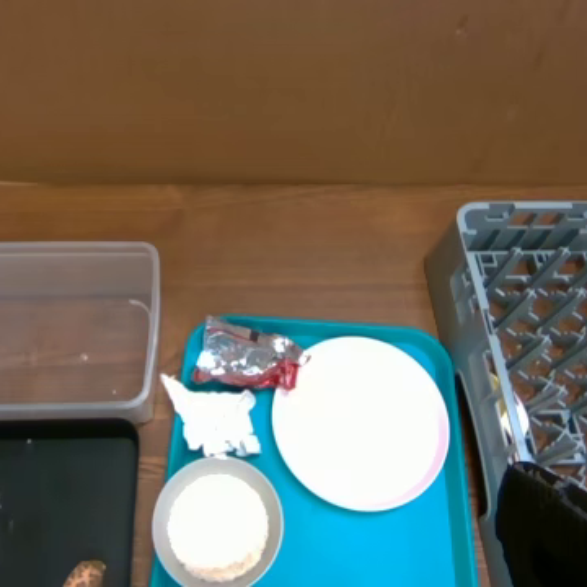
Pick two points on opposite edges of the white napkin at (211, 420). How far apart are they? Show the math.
True size: about 6.5 cm
Opposite edges: (211, 392), (211, 455)
Size in the image = 455 - 392 = 63 px
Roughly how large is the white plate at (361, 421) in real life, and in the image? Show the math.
True size: about 17.5 cm
Opposite edges: (298, 375), (433, 481)
Size in the image = sqrt((433 - 298)^2 + (481 - 375)^2) = 172 px
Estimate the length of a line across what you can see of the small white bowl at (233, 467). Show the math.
True size: about 12.3 cm
Opposite edges: (152, 522), (282, 522)
Size in the image = 282 - 152 = 130 px
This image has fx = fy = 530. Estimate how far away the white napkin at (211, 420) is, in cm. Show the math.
Distance = focal length * true size / size in the image = 530 * 6.5 / 63 = 54.7 cm
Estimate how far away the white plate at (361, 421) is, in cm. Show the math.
Distance = focal length * true size / size in the image = 530 * 17.5 / 172 = 53.9 cm
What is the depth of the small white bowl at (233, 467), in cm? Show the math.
Distance = focal length * true size / size in the image = 530 * 12.3 / 130 = 50.1 cm
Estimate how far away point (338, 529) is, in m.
0.524
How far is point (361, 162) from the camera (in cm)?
71.1
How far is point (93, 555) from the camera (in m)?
0.512
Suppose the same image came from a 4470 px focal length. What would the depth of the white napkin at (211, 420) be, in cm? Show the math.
Distance = focal length * true size / size in the image = 4470 * 6.5 / 63 = 461.2 cm
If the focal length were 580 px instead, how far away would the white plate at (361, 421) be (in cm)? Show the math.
Distance = focal length * true size / size in the image = 580 * 17.5 / 172 = 59.0 cm
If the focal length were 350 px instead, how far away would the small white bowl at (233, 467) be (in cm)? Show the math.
Distance = focal length * true size / size in the image = 350 * 12.3 / 130 = 33.1 cm
